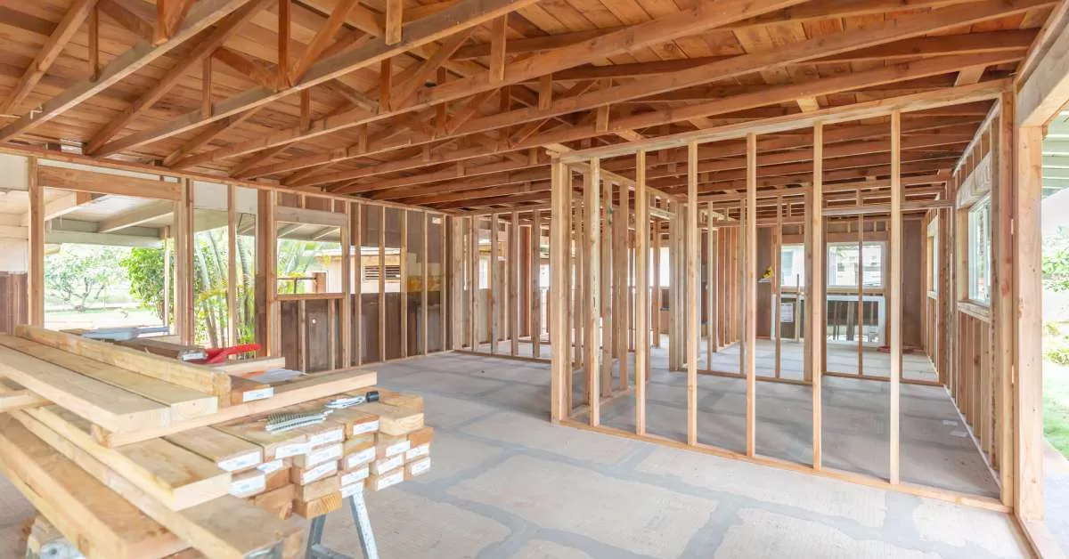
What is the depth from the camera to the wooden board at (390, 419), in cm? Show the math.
Edge pixels: (355, 409), (425, 423)
Real span parallel to the image plane ≈ 24.8 cm
Span in pixels = √((425 − 355)² + (423 − 409)²) = 71 px
Focal length ≈ 530 px
Depth = focal length × real span ÷ span in pixels = 530 × 24.8 ÷ 71 = 185.1 cm
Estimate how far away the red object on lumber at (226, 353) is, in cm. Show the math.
Edge pixels: (200, 359), (260, 350)
Real span parallel to the image plane ≈ 29.1 cm
Span in pixels = √((260 − 200)² + (359 − 350)²) = 61 px
Depth = focal length × real span ÷ span in pixels = 530 × 29.1 ÷ 61 = 252.8 cm
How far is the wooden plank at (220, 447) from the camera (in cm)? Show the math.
Edge pixels: (176, 432), (259, 465)
Real span parallel to the image plane ≈ 25.9 cm
Span in pixels = √((259 − 176)² + (465 − 432)²) = 89 px
Depth = focal length × real span ÷ span in pixels = 530 × 25.9 ÷ 89 = 154.2 cm
